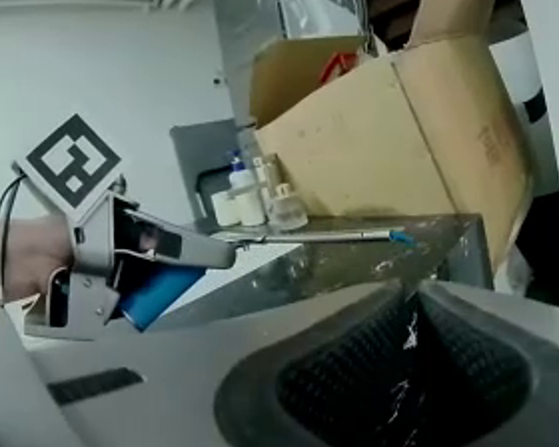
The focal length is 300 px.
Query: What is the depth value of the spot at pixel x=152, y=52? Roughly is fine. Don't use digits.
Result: two hundred fifty-eight centimetres
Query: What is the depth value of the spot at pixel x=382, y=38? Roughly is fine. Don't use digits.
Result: two hundred twenty-eight centimetres
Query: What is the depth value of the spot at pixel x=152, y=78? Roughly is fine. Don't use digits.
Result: two hundred sixty-one centimetres
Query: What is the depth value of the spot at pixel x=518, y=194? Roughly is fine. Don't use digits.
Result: fifty-six centimetres
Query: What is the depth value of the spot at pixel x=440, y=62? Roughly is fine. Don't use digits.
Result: forty-two centimetres
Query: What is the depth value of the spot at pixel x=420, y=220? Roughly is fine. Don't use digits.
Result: fifty centimetres
